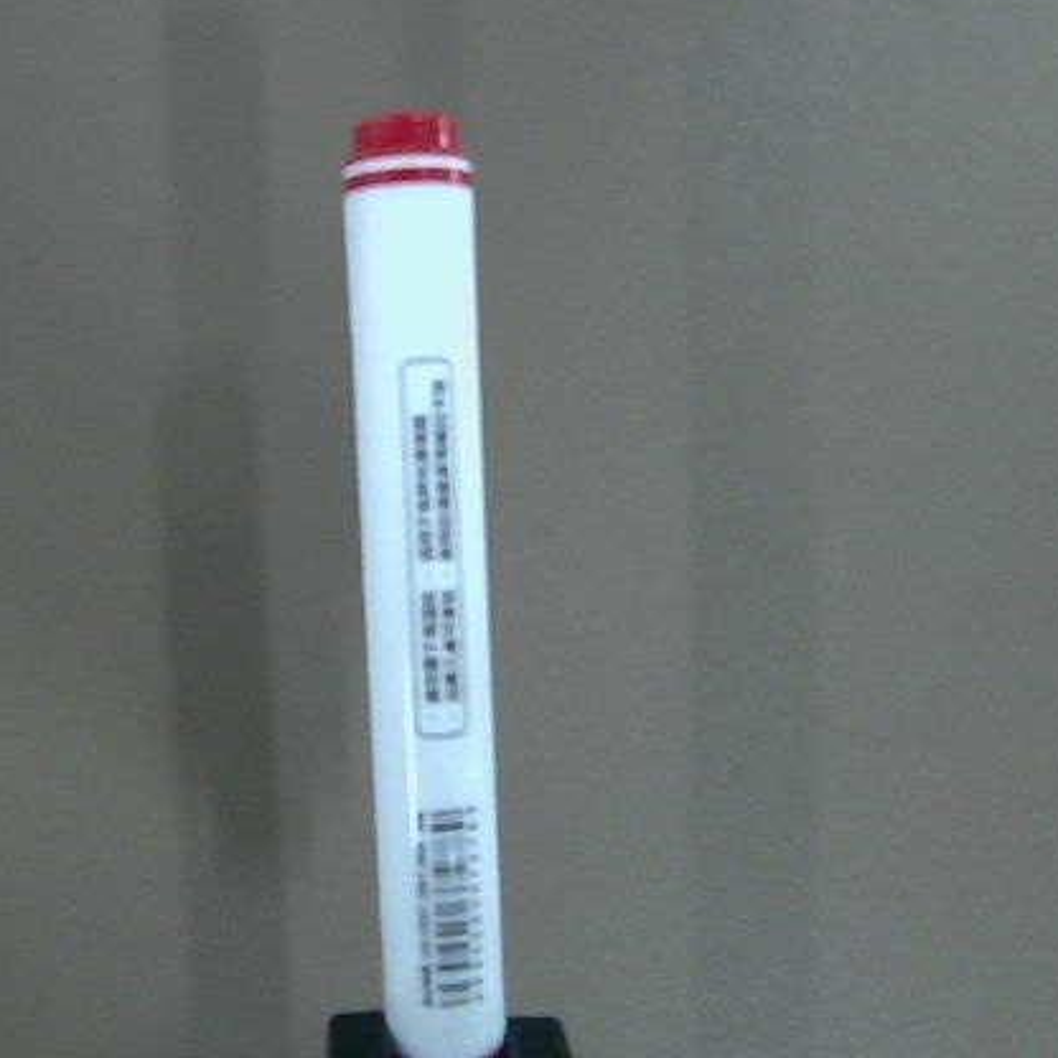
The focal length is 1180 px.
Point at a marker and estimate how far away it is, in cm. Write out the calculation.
Location: (408, 174)
Edges: (364, 588), (486, 583)
Apparent size = √((486 − 364)² + (588 − 583)²) = 122 px
Physical size ≈ 1.4 cm
Depth = focal length × physical size / apparent size = 1180 × 1.4 / 122 = 13.5 cm
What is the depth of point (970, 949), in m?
0.225
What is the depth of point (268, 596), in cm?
22.0
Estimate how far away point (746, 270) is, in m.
0.222
